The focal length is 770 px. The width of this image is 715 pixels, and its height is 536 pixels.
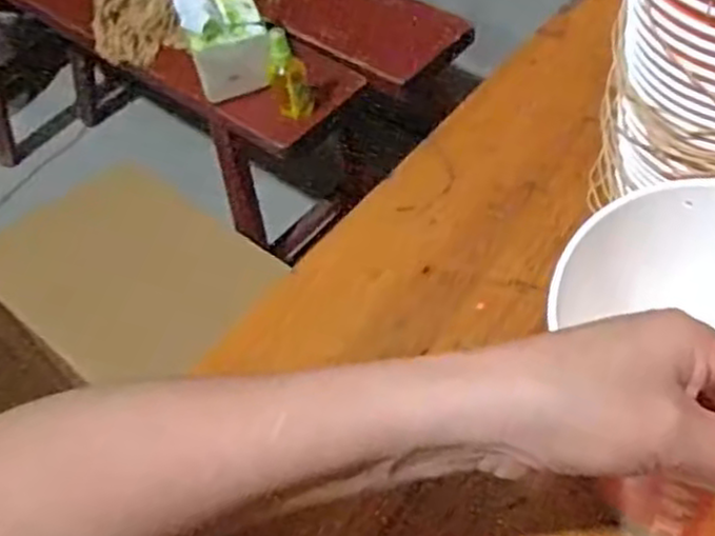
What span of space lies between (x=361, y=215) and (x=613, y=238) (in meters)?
0.24

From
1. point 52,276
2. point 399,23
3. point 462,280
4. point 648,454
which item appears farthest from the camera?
point 52,276

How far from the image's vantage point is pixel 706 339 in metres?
0.27

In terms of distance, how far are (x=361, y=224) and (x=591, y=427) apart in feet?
1.11

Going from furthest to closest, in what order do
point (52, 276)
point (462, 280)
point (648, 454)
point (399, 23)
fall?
point (52, 276)
point (399, 23)
point (462, 280)
point (648, 454)

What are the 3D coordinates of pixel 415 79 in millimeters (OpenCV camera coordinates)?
(80, -257, 1023)

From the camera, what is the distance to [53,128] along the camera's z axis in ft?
5.61

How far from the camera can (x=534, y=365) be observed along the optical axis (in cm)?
26.2

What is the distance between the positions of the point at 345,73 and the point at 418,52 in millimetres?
116

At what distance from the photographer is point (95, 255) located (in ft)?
4.06

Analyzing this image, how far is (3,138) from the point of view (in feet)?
5.44

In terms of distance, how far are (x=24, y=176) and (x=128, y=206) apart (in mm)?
600

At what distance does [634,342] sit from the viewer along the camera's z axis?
26.4 cm

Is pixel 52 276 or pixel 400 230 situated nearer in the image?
pixel 400 230

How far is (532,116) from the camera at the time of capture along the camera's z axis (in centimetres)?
62.6

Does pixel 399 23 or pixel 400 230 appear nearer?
pixel 400 230

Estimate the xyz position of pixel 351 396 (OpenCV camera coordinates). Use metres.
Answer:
(0.000, 0.044, 0.286)

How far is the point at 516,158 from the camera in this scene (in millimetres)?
600

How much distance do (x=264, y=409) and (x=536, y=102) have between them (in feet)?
1.42

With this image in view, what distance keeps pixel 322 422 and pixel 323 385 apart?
1.2 cm

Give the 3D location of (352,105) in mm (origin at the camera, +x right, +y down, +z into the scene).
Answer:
(-4, -214, 1000)

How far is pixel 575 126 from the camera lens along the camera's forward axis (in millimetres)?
606
